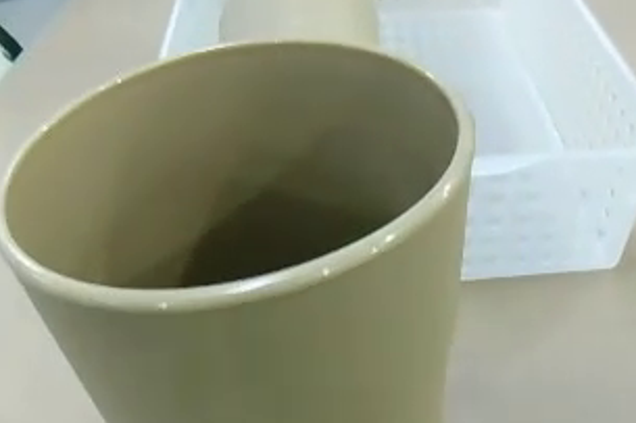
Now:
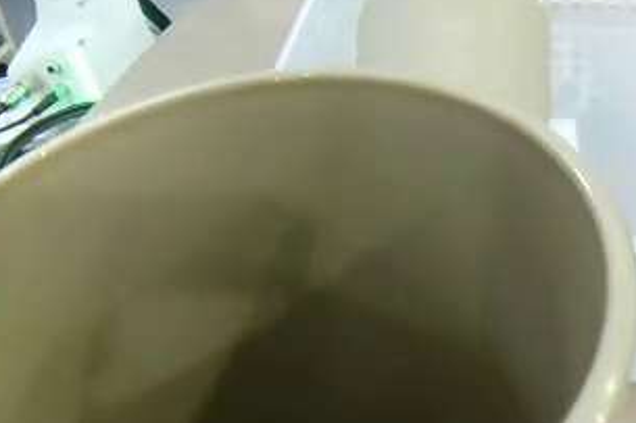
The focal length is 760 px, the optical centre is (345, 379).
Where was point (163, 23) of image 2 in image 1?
[12, 45]
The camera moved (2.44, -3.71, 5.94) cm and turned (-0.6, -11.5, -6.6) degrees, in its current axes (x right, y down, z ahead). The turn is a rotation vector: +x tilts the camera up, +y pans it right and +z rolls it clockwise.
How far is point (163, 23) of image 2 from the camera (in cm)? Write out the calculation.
Same point in image 1: (12, 45)
Lens distortion: too large to triangulate
Depth: about 87.5 cm
